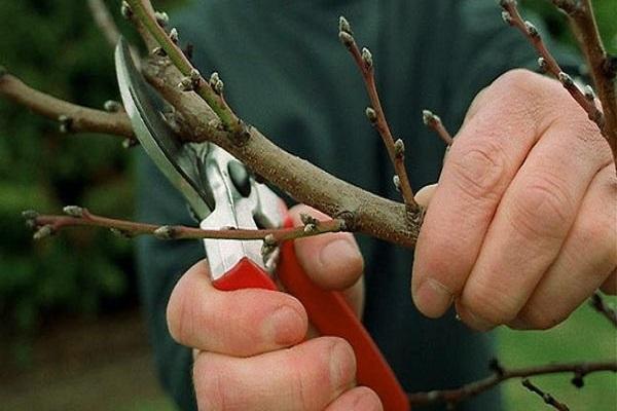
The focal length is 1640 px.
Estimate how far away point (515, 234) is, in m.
0.504
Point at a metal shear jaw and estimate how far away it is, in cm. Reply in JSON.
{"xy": [200, 175], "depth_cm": 56.1}
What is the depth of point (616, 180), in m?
0.509
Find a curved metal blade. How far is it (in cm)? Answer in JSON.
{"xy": [162, 135], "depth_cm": 53.4}
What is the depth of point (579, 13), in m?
0.402
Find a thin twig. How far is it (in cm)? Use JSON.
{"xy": [168, 230], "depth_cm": 48.7}
